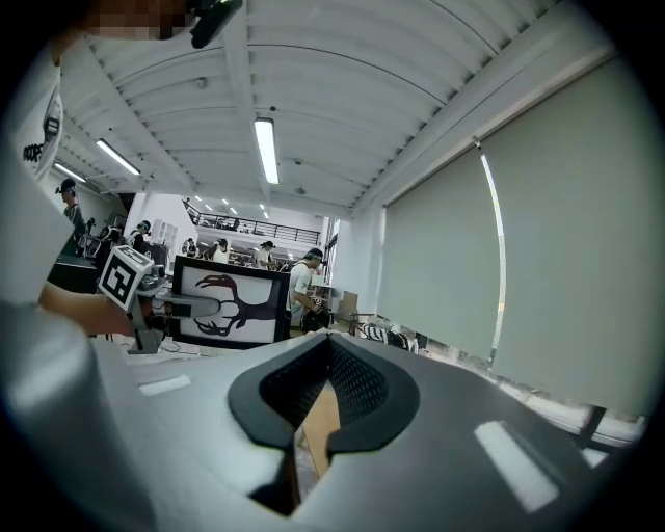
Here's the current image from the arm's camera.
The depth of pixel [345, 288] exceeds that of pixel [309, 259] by 1.6 m.
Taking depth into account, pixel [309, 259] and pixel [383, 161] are 1.8 m apart.
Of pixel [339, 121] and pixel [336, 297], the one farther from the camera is pixel [336, 297].
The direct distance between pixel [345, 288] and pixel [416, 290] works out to 1.9 m.
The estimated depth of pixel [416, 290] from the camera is 1.7 m.
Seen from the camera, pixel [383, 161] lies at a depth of 2.0 m.
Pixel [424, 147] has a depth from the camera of 1.4 m.
